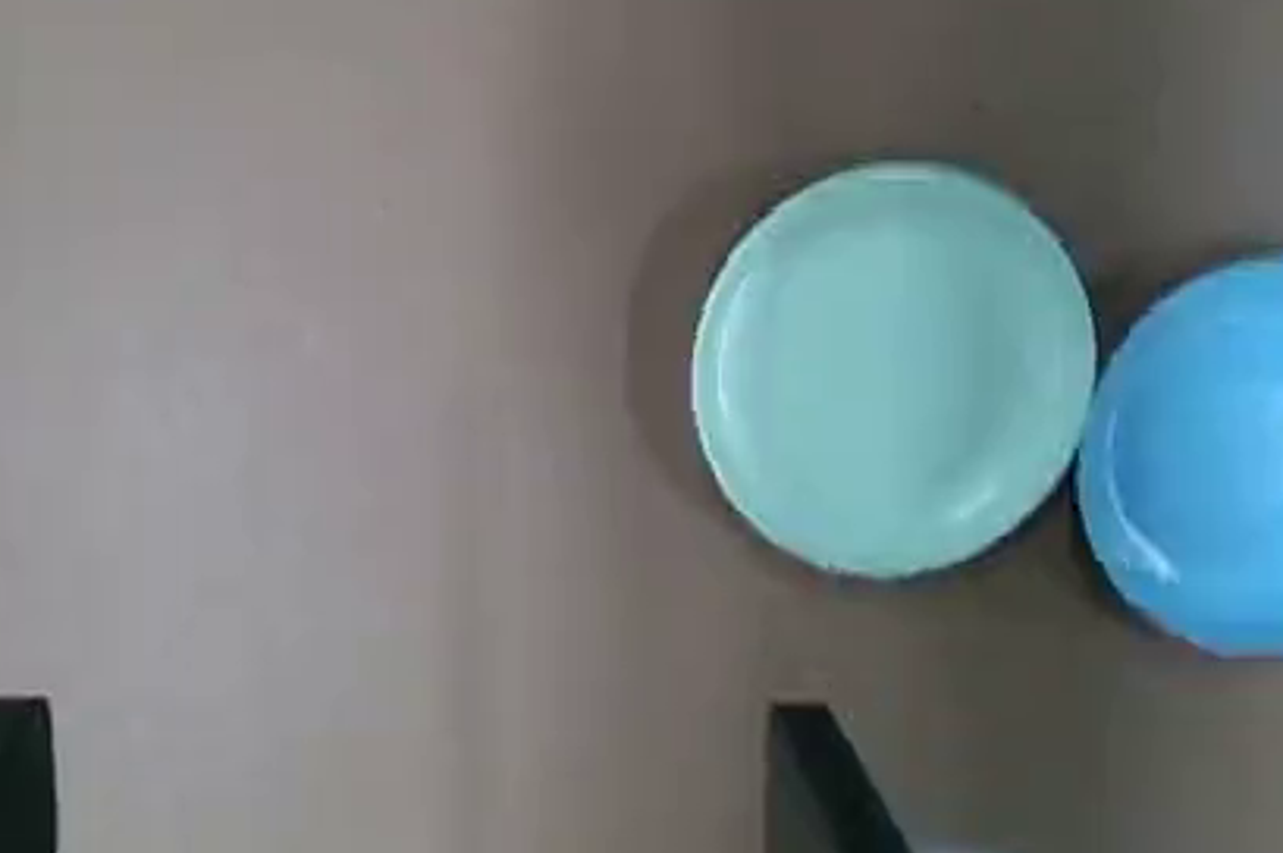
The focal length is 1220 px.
| the green plate physical width | 0.19 meters |
